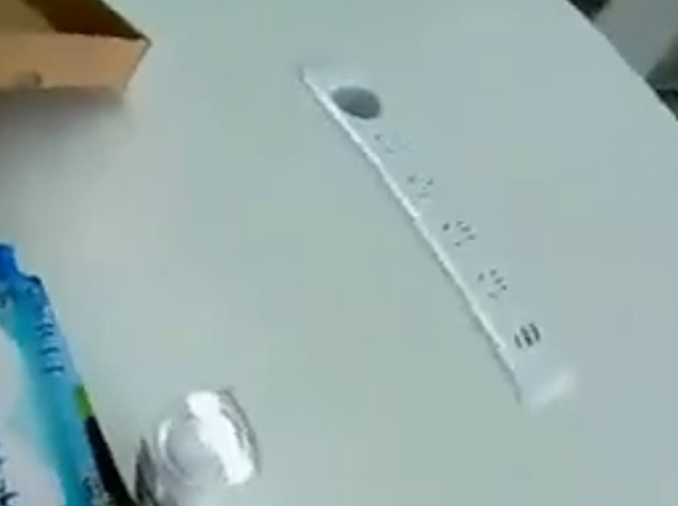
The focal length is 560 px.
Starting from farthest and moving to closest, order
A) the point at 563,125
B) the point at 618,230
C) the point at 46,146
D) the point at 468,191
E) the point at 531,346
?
the point at 563,125 → the point at 618,230 → the point at 468,191 → the point at 531,346 → the point at 46,146

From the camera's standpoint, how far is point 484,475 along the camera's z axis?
295mm

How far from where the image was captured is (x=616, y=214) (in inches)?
19.45

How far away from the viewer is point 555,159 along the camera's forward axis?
0.50 m

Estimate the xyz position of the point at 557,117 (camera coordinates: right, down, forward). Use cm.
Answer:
(23.5, -14.7, 54.6)

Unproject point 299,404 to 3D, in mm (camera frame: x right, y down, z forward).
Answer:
(-19, 77, 278)

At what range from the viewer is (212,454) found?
0.454ft

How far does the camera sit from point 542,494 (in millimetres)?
304

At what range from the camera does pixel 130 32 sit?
322 millimetres

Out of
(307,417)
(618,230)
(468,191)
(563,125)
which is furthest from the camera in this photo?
(563,125)

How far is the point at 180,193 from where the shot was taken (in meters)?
0.32

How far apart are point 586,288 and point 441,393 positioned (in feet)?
0.60

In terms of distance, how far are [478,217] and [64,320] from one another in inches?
11.46

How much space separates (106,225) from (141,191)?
0.03 metres

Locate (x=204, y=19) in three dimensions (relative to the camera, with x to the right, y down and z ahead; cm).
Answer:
(-10.0, -19.8, 42.8)

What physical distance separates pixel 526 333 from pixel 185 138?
25.8cm

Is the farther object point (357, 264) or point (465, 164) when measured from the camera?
point (465, 164)

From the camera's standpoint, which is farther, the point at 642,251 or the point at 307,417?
the point at 642,251

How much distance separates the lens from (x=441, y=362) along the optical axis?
12.80 inches

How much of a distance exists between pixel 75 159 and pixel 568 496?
373 millimetres

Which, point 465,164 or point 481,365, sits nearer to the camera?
point 481,365

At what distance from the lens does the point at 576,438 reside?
1.103ft

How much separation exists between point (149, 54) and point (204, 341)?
236mm
